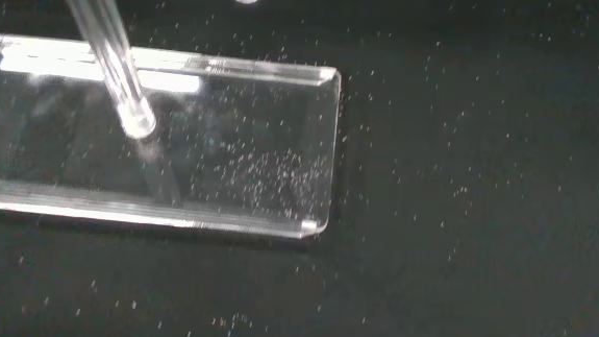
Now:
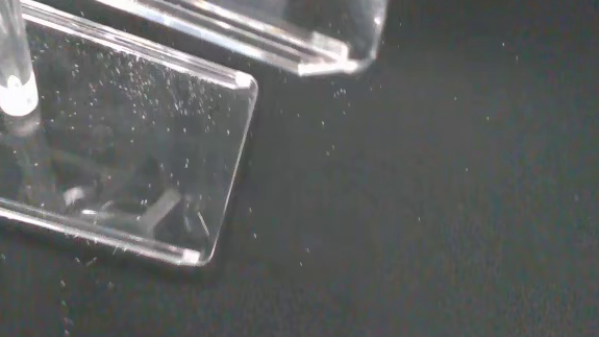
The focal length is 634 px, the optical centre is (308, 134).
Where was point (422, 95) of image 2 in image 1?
[557, 187]
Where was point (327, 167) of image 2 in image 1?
[446, 270]
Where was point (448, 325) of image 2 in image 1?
out of view
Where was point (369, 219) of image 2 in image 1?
[498, 330]
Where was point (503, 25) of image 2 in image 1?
out of view
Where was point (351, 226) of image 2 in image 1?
out of view
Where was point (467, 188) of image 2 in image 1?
out of view
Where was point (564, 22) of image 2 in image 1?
out of view
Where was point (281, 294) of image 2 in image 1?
out of view
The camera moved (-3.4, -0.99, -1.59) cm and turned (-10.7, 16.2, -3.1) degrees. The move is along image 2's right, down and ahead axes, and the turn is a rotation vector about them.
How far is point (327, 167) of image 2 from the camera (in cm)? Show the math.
In image 1: (446, 270)
Lens distortion: small
With the camera's turn undone = (446, 270) rotated by (10.7, -16.2, 3.1) degrees = (259, 150)
Shift in x = 259 - 327 = -68 px
Pixels from centre = 259 - 308 = -49 px
Depth = (focal length * move right - pixels from centre * move ahead) / shift = (634 * (-3.4) - (-49) * (-1.59)) / (-68) = (-2155.6 - 77.91) / (-68) = -2233.51 / (-68) = 32.8 cm
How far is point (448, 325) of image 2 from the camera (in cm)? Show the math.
In image 1: out of view, so can't triangulate
Depth by eye ~ 31.3 cm
